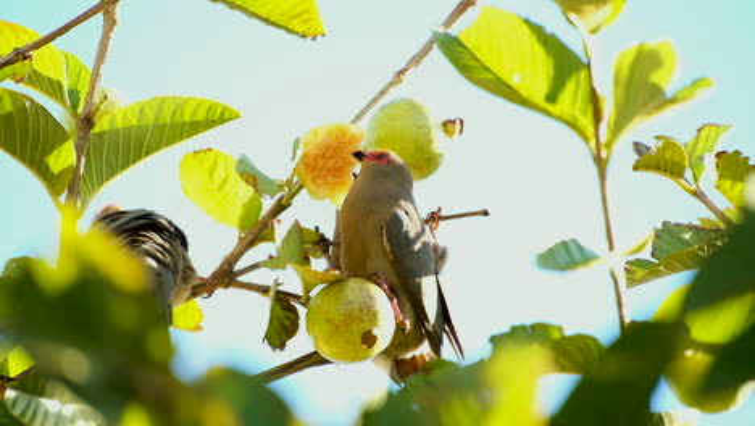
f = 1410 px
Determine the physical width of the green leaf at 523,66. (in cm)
4.6 centimetres
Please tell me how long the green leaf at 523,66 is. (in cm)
10.0 centimetres
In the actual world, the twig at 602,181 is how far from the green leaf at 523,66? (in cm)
8.3 centimetres
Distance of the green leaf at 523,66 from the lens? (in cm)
81.9 centimetres
